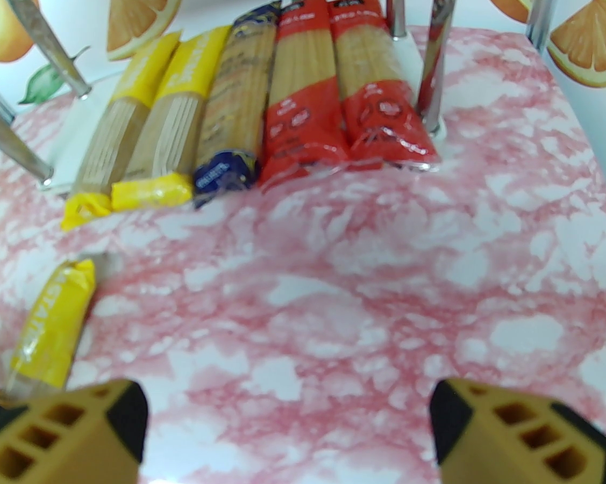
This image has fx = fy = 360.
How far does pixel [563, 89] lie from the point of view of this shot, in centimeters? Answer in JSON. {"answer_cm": 43.2}
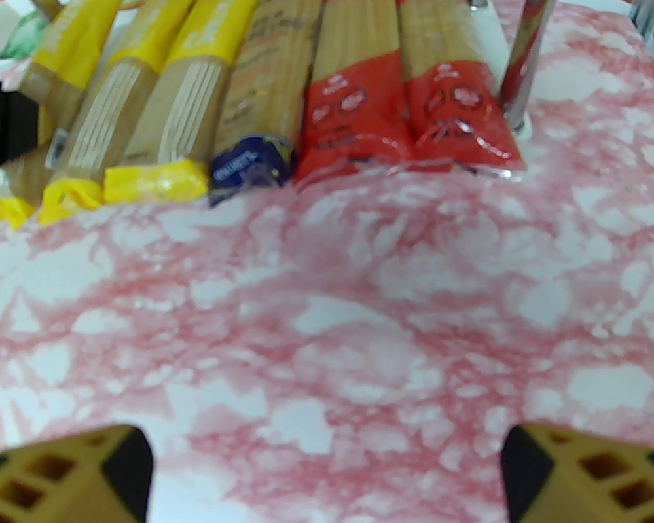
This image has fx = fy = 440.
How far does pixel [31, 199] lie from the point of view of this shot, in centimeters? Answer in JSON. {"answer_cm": 29.3}
